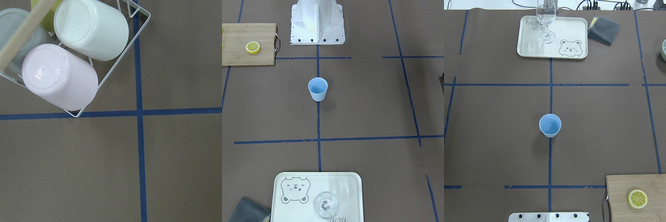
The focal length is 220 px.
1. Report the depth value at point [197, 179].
Around 36.5 cm
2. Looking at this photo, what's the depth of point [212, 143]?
Around 36.9 cm
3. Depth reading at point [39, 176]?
Around 38.0 cm
